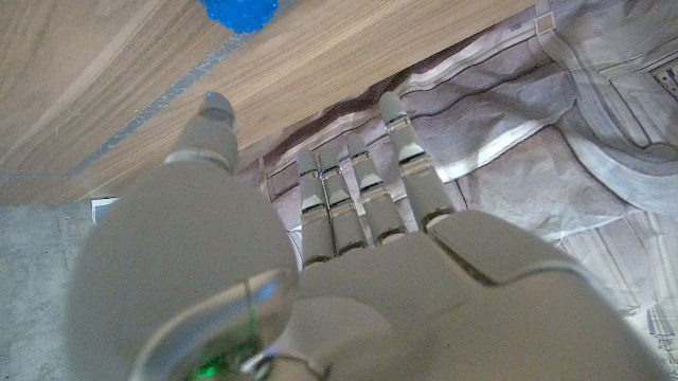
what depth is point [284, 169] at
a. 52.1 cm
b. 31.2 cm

a.

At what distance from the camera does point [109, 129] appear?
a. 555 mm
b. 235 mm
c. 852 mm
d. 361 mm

d.

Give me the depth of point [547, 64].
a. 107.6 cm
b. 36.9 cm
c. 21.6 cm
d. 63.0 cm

b.

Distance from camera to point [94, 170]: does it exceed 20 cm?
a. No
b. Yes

b.

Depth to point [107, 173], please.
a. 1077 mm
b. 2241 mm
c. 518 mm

c.

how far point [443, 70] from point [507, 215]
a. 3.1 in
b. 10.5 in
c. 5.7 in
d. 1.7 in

b.

